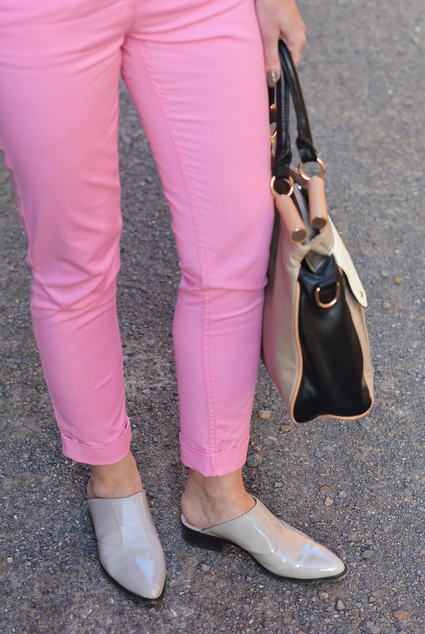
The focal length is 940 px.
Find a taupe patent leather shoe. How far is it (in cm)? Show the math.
Location: (272, 545)
Edges: (181, 517), (346, 571)
Apparent span = √((346 - 181)² + (571 - 517)²) = 174 px
Actual span ≈ 24.2 cm
Depth = focal length × actual span / apparent span = 940 × 24.2 / 174 = 130.7 cm
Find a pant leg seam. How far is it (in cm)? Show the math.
Location: (200, 256)
Edges: (140, 44), (213, 471)
Apparent span = √((213 - 140)² + (471 - 44)²) = 433 px
Actual span ≈ 52.3 cm
Depth = focal length × actual span / apparent span = 940 × 52.3 / 433 = 113.5 cm
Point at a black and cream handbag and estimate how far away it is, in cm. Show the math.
Location: (310, 283)
Edges: (281, 43), (329, 416)
Apparent span = √((329 - 281)² + (416 - 43)²) = 376 px
Actual span ≈ 45.5 cm
Depth = focal length × actual span / apparent span = 940 × 45.5 / 376 = 113.8 cm
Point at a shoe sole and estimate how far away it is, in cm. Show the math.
Location: (223, 545)
Edges: (182, 533), (338, 580)
Apparent span = √((338 - 182)² + (580 - 533)²) = 163 px
Actual span ≈ 23.6 cm
Depth = focal length × actual span / apparent span = 940 × 23.6 / 163 = 136.1 cm
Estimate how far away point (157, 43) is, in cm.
107.5
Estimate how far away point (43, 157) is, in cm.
104.6
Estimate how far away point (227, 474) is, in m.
1.274
